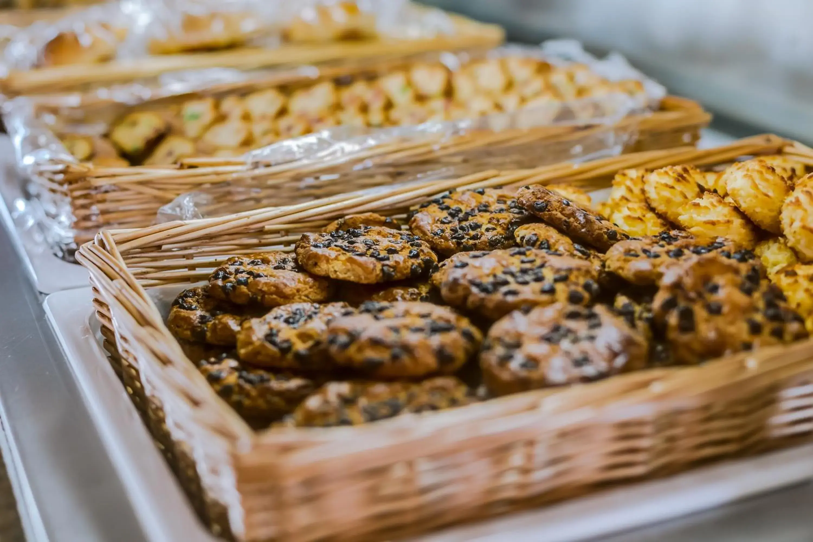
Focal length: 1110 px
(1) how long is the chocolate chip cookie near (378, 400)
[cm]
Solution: It's 7.5cm long.
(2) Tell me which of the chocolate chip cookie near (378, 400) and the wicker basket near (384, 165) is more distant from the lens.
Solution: It's the wicker basket.
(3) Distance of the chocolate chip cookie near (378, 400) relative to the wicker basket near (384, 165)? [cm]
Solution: They're about 22.6cm apart.
